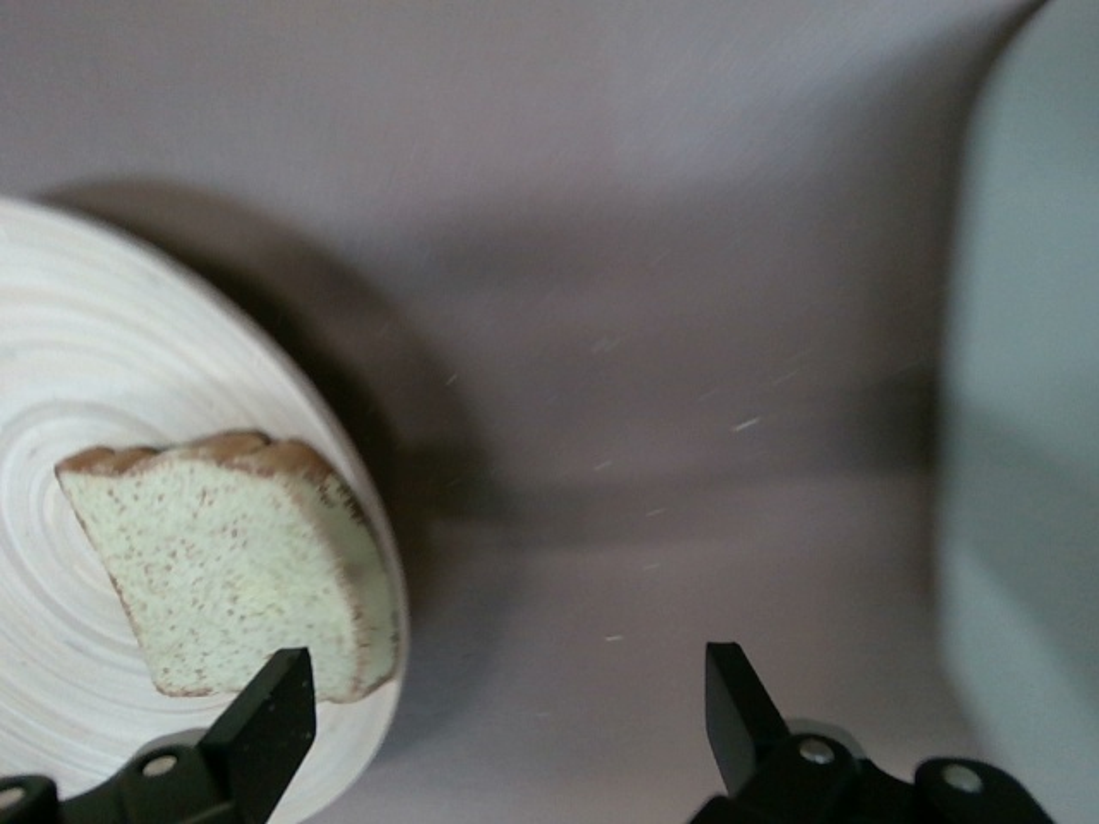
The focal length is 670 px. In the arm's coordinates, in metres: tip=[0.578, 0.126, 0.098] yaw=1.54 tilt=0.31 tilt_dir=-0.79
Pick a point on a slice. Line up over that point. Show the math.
Slice: at (234, 545)
Going straight down, the gripper lands at: (582, 478)
Offset right in the image ≈ -0.124 m
Offset up in the image ≈ -0.018 m
Image right, in the arm's axes = (cos(yaw), sin(yaw)) = (cos(1.54), sin(1.54)) = (0.031, 1.000)
Image up, in the arm's axes = (-sin(yaw), cos(yaw)) = (-1.000, 0.031)
Move = offset right × image right + offset up × image up = -0.124 × (0.031, 1.000) + (-0.018) × (-1.000, 0.031) = (0.014, -0.125) m
New position = tip + move = (0.578, 0.126) + (0.014, -0.125) = (0.592, 0.001) m
Distance to move = √(0.014² + (-0.125)²) = 0.126 m
Lined up to begin with (within 0.02 m)? 0.126 ≥ 0.02, so no
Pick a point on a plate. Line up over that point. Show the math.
Plate: at (124, 351)
Going straight down, the gripper lands at: (582, 478)
Offset right in the image ≈ -0.174 m
Offset up in the image ≈ 0.051 m
Image right, in the arm's axes = (cos(yaw), sin(yaw)) = (cos(1.54), sin(1.54)) = (0.031, 1.000)
Image up, in the arm's axes = (-sin(yaw), cos(yaw)) = (-1.000, 0.031)
Move = offset right × image right + offset up × image up = -0.174 × (0.031, 1.000) + 0.051 × (-1.000, 0.031) = (-0.056, -0.172) m
New position = tip + move = (0.578, 0.126) + (-0.056, -0.172) = (0.522, -0.046) m
Distance to move = √((-0.056)² + (-0.172)²) = 0.181 m
Lined up to begin with (within 0.02 m)? 0.181 ≥ 0.02, so no
